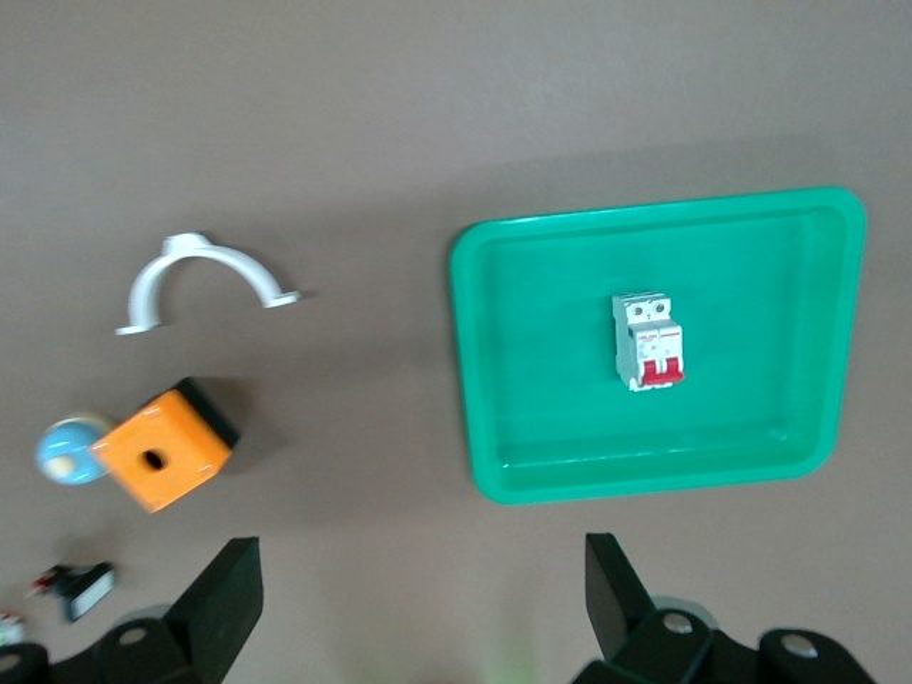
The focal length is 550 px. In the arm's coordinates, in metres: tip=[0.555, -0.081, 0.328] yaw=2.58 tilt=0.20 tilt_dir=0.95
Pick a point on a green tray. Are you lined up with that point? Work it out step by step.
Green tray: pixel (485, 428)
Spot straight below the gripper: (446, 293)
Error right in the picture ~ 0.032 m
Error up in the picture ~ -0.119 m
Picture right, in the arm's axes = (cos(yaw), sin(yaw)) = (cos(2.58), sin(2.58)) = (-0.846, 0.533)
Picture up, in the arm's axes = (-sin(yaw), cos(yaw)) = (-0.533, -0.846)
Move = error right * picture right + error up * picture up = 0.032 * (-0.846, 0.533) + (-0.119) * (-0.533, -0.846) = (0.036, 0.118) m
Goal = tip + move = (0.555, -0.081) + (0.036, 0.118) = (0.591, 0.037) m
Distance to move = sqrt(0.036**2 + 0.118**2) = 0.123 m
Lined up (within 0.02 m)? 0.123 >= 0.02, so no
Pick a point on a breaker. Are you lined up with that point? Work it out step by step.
Breaker: pixel (647, 341)
Spot straight below the gripper: (446, 293)
Error right in the picture ~ 0.157 m
Error up in the picture ~ -0.026 m
Picture right, in the arm's axes = (cos(yaw), sin(yaw)) = (cos(2.58), sin(2.58)) = (-0.846, 0.533)
Picture up, in the arm's axes = (-sin(yaw), cos(yaw)) = (-0.533, -0.846)
Move = error right * picture right + error up * picture up = 0.157 * (-0.846, 0.533) + (-0.026) * (-0.533, -0.846) = (-0.119, 0.106) m
Goal = tip + move = (0.555, -0.081) + (-0.119, 0.106) = (0.436, 0.025) m
Distance to move = sqrt((-0.119)**2 + 0.106**2) = 0.159 m
Lined up (within 0.02 m)? 0.159 >= 0.02, so no
